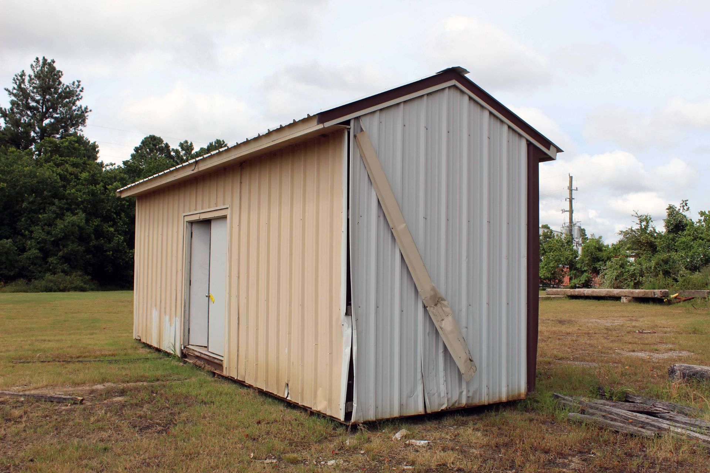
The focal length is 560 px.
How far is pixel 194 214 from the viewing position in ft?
27.4

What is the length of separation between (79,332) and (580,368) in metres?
9.78

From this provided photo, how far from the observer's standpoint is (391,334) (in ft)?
17.5

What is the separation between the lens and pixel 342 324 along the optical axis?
5.16 metres

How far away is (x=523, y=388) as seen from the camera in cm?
634

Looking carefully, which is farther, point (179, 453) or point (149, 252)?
point (149, 252)

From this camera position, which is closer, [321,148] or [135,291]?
[321,148]

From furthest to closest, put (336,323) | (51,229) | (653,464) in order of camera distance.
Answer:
(51,229) > (336,323) > (653,464)

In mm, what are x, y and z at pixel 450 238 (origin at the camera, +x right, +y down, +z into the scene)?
(989, 25, 5832)

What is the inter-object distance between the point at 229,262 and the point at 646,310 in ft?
49.1

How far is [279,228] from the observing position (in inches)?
244

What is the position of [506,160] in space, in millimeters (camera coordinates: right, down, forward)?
(1746, -870, 6457)

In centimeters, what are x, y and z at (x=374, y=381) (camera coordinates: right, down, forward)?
(18, 134, 518)

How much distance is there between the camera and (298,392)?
5.71m

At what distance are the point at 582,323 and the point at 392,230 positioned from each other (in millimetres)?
10785

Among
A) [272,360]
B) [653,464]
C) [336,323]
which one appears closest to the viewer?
[653,464]

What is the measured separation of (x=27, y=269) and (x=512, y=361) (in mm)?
31042

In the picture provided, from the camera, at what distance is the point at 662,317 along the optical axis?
599 inches

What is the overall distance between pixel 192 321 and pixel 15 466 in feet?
14.5

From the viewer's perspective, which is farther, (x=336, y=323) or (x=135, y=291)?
(x=135, y=291)

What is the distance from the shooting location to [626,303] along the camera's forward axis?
66.2 ft

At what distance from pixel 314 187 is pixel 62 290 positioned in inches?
1140

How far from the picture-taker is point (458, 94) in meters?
6.08
